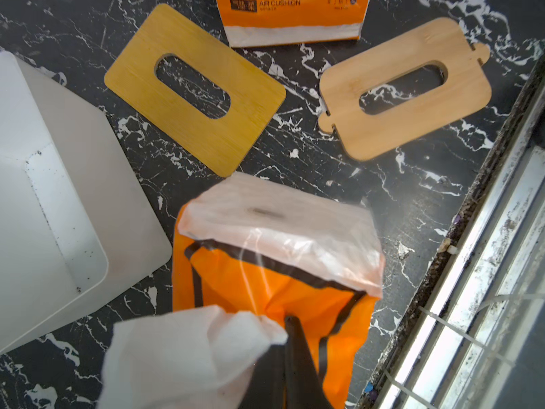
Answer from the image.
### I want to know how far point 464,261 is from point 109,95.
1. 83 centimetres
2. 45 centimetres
2

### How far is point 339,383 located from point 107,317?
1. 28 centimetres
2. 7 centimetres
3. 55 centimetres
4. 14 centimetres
1

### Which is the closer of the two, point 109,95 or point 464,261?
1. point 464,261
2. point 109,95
1

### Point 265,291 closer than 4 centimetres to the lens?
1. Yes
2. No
2

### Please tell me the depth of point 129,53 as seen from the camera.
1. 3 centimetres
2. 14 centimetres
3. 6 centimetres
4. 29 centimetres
4

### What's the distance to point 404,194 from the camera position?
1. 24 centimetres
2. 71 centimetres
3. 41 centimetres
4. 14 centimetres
1

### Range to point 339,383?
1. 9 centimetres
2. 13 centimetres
1

